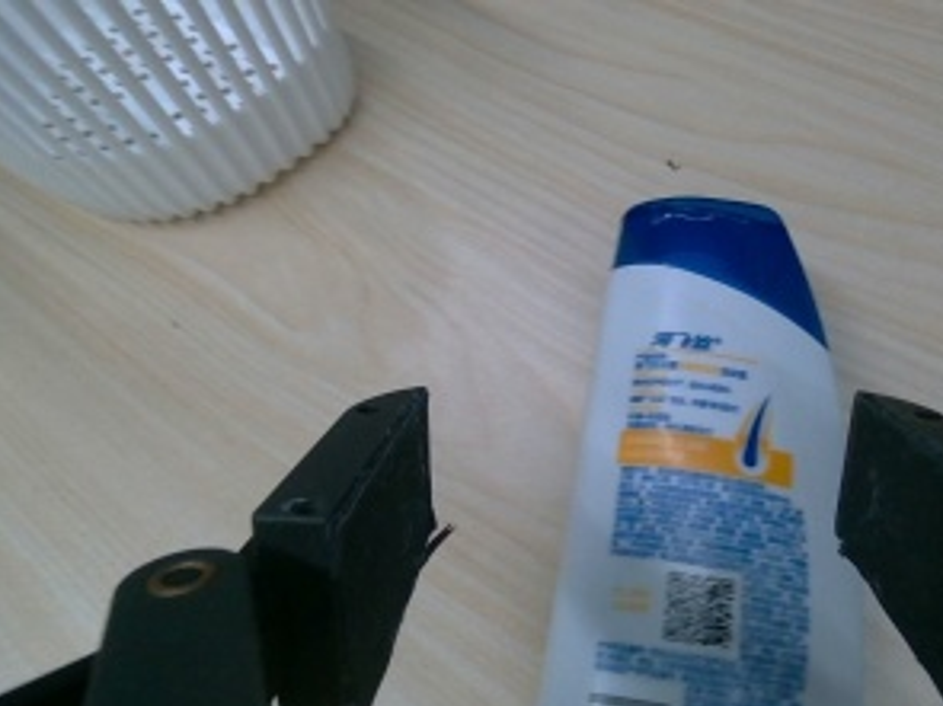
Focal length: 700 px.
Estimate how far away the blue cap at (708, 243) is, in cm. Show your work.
True size ~ 4.6 cm
Edge pixels: (626, 213), (806, 279)
Size in pixels = sqrt((806 - 626)**2 + (279 - 213)**2) = 192 px
Distance from the camera = focal length * true size / size in pixels = 700 * 4.6 / 192 = 16.8 cm
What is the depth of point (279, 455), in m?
0.188
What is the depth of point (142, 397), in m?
0.201
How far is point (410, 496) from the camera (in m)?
0.093
